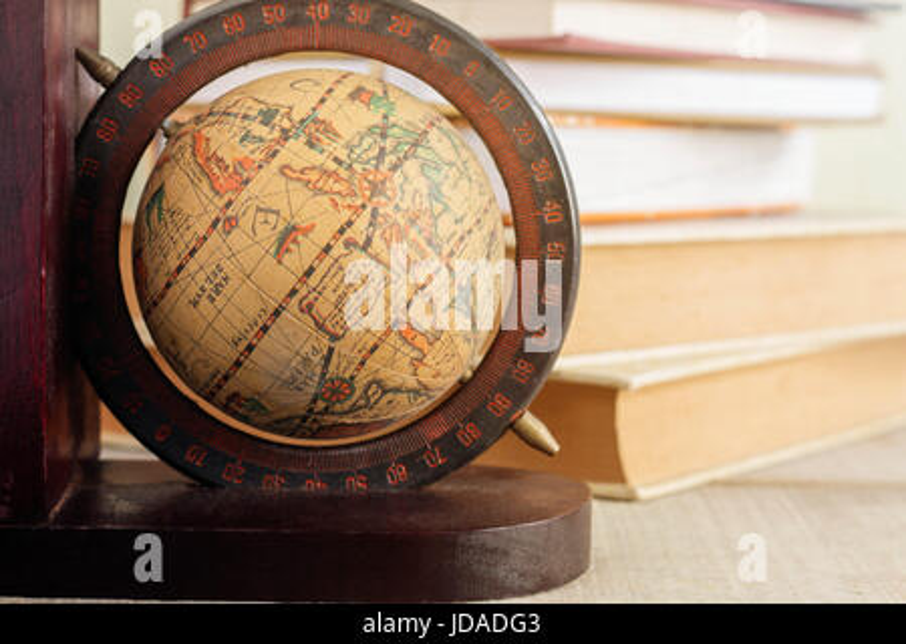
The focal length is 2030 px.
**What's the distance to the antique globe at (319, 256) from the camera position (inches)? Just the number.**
20.8

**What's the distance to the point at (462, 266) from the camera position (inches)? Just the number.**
21.3

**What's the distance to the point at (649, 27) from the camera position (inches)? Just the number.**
27.4

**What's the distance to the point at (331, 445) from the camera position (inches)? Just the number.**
22.7

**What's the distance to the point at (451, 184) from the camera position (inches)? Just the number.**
21.3

